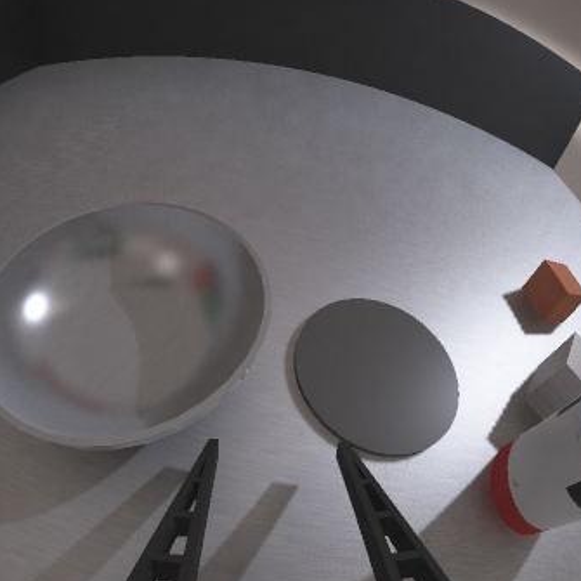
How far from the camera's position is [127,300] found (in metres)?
0.188

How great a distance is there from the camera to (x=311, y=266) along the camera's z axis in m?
0.241

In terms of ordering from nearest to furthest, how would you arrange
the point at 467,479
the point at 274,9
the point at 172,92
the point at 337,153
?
the point at 467,479 < the point at 337,153 < the point at 172,92 < the point at 274,9

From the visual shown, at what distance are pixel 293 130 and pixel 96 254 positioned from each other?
308 millimetres

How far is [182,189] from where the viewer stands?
0.282 metres

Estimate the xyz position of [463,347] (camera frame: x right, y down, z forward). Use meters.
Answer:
(0.116, 0.033, 0.220)

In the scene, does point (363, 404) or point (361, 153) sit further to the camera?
point (361, 153)

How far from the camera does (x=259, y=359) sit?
0.182 m

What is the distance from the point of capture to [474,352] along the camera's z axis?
0.219m

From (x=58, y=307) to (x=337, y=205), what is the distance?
0.748ft

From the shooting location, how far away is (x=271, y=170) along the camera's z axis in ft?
1.075

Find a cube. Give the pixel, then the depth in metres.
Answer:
(564,377), 0.175 metres

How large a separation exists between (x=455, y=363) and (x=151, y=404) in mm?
178

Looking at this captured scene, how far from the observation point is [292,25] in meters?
0.652

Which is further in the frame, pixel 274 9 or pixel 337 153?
pixel 274 9

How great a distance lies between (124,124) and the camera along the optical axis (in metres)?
0.376

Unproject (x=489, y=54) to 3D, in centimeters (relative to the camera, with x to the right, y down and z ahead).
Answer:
(44.2, -54.8, 61.3)

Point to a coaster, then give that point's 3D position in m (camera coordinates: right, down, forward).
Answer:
(375, 377), at (0.046, 0.045, 0.184)

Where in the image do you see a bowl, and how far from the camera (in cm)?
(120, 325), 17.6 cm

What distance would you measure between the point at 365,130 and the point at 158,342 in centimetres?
42.7
